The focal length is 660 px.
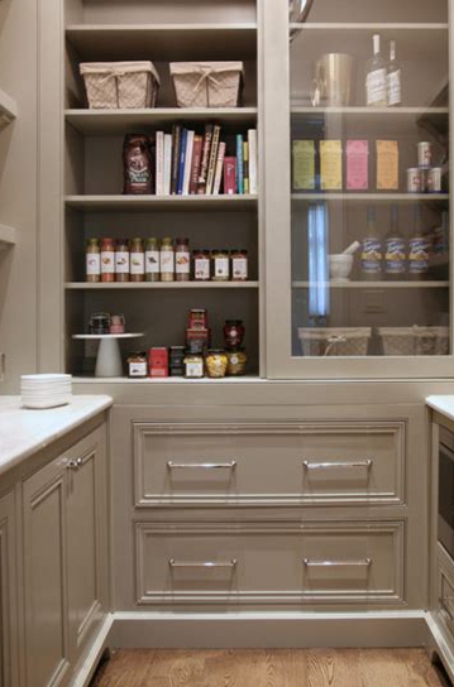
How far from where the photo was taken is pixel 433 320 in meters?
2.34

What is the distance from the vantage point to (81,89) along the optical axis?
2573 mm

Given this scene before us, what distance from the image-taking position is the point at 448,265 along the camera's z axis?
2311 millimetres

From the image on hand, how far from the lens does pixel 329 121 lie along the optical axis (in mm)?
2337

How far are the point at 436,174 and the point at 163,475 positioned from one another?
4.72 feet

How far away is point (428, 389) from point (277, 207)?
0.83 metres

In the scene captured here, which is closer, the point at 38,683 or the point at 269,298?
the point at 38,683

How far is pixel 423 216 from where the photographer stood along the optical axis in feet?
7.67

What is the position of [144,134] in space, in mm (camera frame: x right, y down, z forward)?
(-323, -825, 2594)

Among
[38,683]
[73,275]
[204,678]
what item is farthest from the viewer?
[73,275]

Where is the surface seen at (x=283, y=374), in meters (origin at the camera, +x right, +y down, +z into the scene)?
(0.20, 0.11, 2.31)

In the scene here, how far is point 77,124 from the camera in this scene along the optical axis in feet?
8.25

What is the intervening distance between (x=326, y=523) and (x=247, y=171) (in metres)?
1.30

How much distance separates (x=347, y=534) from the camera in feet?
7.52

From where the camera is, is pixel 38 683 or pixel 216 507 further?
pixel 216 507

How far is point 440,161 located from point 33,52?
1.49 metres

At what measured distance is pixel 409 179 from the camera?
2.34 metres

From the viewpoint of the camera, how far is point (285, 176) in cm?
230

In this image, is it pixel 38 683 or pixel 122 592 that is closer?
pixel 38 683

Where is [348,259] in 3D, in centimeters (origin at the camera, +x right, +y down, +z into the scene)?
(44, -30, 235)

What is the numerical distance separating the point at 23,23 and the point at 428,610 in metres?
2.49

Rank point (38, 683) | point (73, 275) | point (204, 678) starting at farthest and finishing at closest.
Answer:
point (73, 275) > point (204, 678) > point (38, 683)

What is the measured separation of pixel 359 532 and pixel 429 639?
410mm
